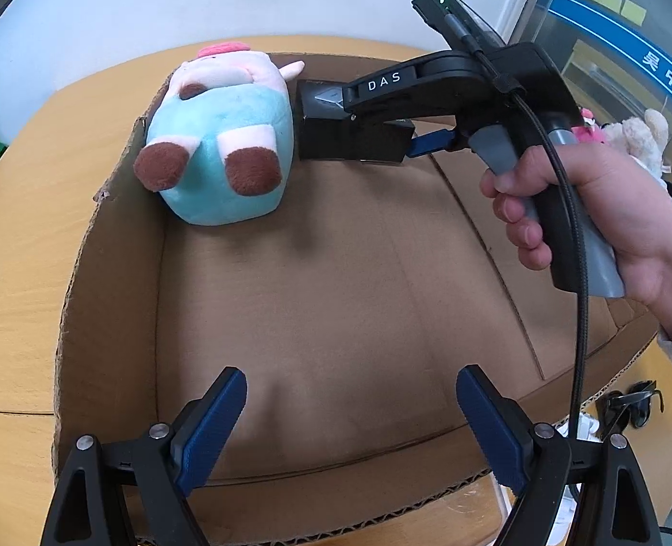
the spot at (320, 358) z distance from camera: 6.4 inches.
distance to the spot at (540, 291) minus distance to the spot at (338, 319): 1.6 inches.
range to the spot at (121, 122): 11.3 inches.
lens-to-spot at (293, 67) distance: 9.2 inches.
